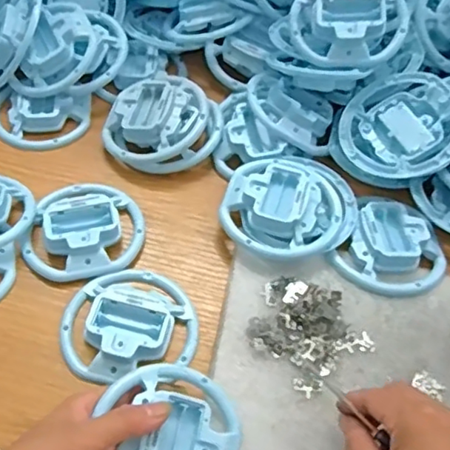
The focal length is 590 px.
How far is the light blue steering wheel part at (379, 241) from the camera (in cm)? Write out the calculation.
Edge pixels: (354, 228), (442, 278)
Actual size: about 8.3 cm
Size in the image = sqrt((442 - 354)^2 + (278 - 228)^2) = 101 px
Depth = focal length * actual size / size in the image = 590 * 8.3 / 101 = 48.5 cm
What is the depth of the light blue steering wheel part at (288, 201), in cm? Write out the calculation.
Edge pixels: (219, 207), (356, 207)
Actual size: about 11.6 cm
Size in the image = 356 - 219 = 137 px
Depth = focal length * actual size / size in the image = 590 * 11.6 / 137 = 50.0 cm
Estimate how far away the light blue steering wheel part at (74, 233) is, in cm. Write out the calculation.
Edge pixels: (19, 240), (144, 240)
Actual size: about 10.6 cm
Size in the image = 144 - 19 = 125 px
Depth = focal length * actual size / size in the image = 590 * 10.6 / 125 = 50.0 cm
